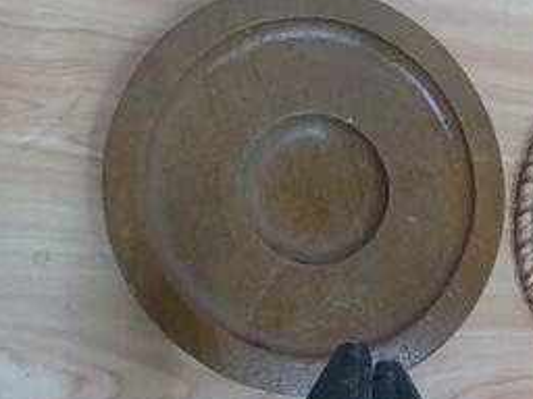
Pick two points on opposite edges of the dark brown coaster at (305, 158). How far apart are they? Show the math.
Physical span ≈ 10.9 cm
Opposite edges: (108, 232), (494, 137)
Apparent span = sqrt((494 - 108)^2 + (232 - 137)^2) = 398 px
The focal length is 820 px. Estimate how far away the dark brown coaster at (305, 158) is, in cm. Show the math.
Distance = focal length * physical span / apparent span = 820 * 10.9 / 398 = 22.5 cm
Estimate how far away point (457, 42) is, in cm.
24.2
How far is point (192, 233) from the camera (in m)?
0.207
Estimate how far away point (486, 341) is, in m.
0.243
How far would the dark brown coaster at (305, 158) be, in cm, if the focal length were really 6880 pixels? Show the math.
Distance = focal length * physical span / apparent span = 6880 * 10.9 / 398 = 188.4 cm
